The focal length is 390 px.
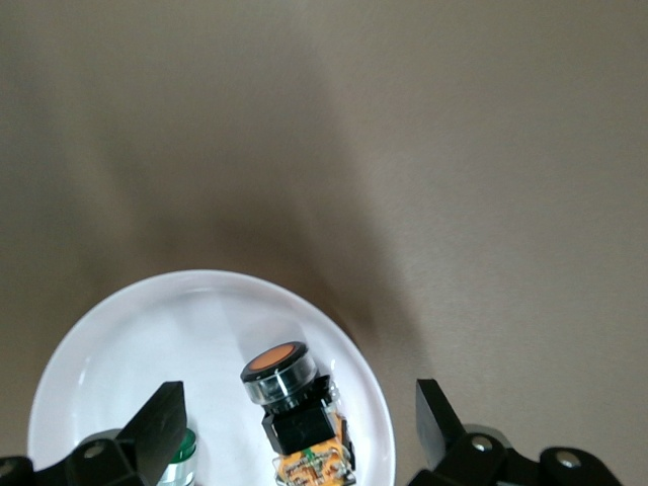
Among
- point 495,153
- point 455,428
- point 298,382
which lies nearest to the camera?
point 455,428

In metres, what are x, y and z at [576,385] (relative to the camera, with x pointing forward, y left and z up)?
(0.200, -0.129, -0.073)

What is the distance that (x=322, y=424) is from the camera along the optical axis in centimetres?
17.7

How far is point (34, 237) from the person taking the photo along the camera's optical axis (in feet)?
0.706

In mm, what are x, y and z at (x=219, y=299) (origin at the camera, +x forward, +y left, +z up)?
(199, 54, -28)

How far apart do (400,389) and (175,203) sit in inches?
6.12

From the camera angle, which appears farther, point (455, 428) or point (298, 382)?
point (298, 382)

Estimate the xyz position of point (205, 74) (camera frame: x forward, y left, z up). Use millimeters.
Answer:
(207, 64, 90)

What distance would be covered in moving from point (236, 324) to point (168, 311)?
0.036m

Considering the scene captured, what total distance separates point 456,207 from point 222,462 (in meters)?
0.181

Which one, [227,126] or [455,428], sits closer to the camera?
[455,428]

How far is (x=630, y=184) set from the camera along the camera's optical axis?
195 mm

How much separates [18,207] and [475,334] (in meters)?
0.257

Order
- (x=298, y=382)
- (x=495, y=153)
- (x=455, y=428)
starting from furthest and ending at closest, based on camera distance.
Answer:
(x=495, y=153), (x=298, y=382), (x=455, y=428)

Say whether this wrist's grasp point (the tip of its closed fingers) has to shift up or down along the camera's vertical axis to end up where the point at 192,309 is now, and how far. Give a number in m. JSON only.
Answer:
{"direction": "up", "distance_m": 0.026}

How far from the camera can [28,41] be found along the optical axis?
21.2 centimetres

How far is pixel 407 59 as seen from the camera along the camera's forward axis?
0.200 m

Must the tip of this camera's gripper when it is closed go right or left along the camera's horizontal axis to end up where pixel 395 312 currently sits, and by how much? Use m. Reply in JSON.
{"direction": "right", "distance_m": 0.047}

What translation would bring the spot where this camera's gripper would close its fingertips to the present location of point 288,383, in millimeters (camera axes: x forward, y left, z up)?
(12, 6, -3)

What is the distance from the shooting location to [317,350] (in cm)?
19.7

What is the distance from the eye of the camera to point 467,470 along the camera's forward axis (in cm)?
9.3

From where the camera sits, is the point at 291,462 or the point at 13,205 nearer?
the point at 291,462

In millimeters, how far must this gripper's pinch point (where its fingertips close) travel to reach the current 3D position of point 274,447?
42

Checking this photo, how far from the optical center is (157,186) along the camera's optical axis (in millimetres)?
210

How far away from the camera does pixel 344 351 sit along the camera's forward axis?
0.650 feet

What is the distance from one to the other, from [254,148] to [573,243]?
0.171 metres

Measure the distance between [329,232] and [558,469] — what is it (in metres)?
0.139
